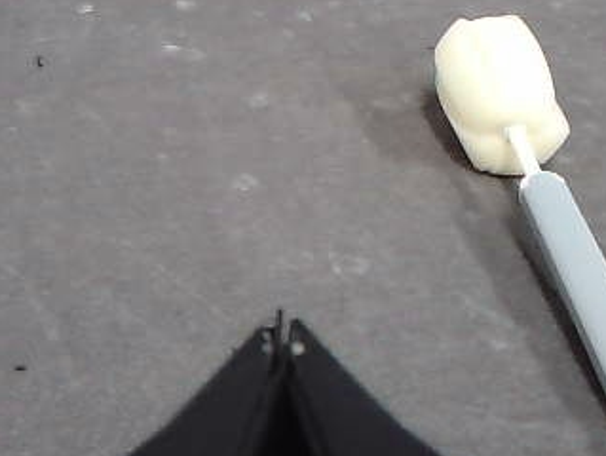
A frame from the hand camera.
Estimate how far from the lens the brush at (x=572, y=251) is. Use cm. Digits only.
32.9

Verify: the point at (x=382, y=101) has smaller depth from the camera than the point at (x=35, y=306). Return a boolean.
False

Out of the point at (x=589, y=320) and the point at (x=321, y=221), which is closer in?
point at (x=589, y=320)

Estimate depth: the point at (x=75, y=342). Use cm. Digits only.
30.3

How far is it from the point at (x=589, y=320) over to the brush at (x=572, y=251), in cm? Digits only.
3.2

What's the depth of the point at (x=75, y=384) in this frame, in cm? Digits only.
28.7

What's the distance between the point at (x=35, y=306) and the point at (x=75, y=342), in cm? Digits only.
2.7

